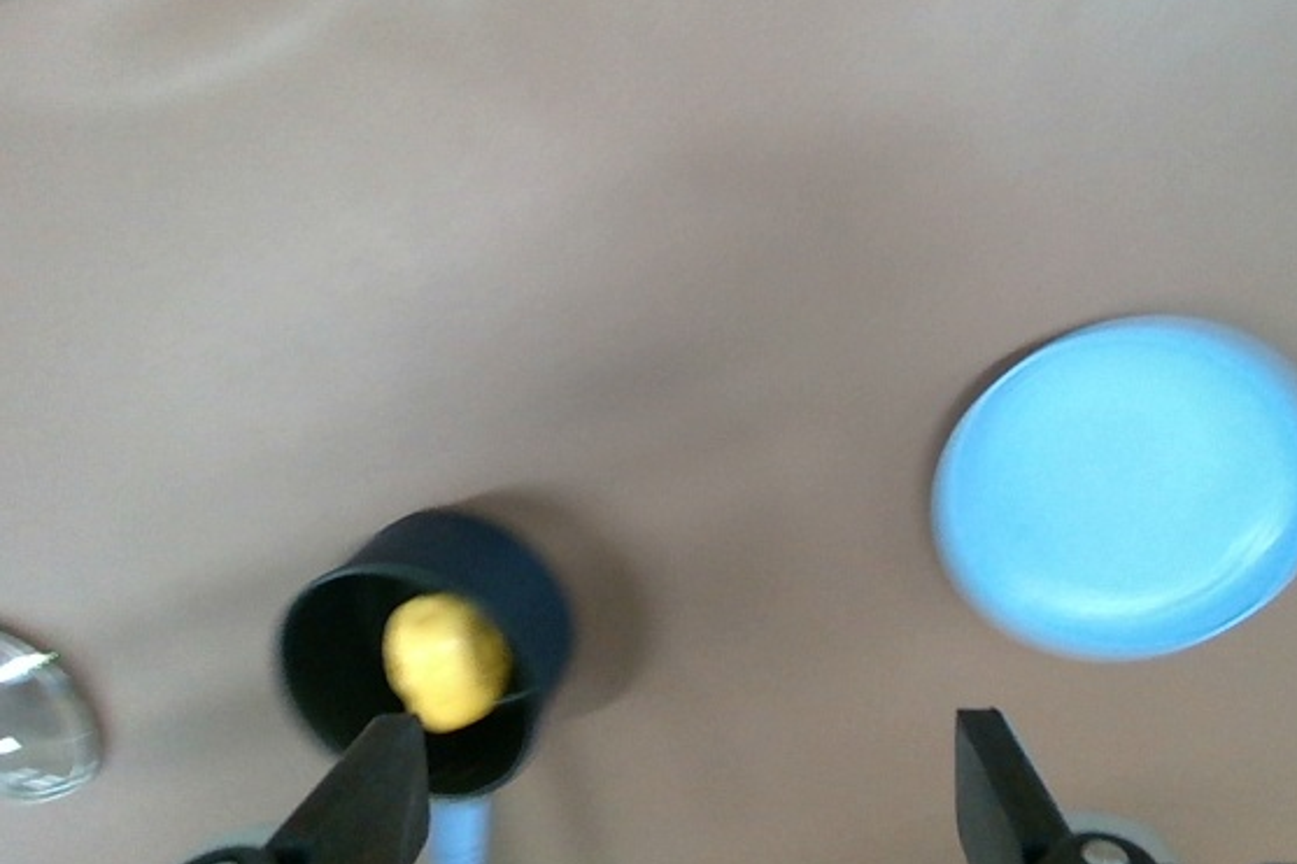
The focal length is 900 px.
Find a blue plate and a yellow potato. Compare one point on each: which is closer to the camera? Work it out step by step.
Blue plate: pixel (1135, 487), depth ≈ 50.1 cm
Yellow potato: pixel (448, 660), depth ≈ 56.6 cm
Comparison: 50.1 < 56.6
Closer: blue plate
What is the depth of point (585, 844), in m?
0.685
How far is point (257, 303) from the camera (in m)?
0.569
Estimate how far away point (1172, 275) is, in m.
0.469
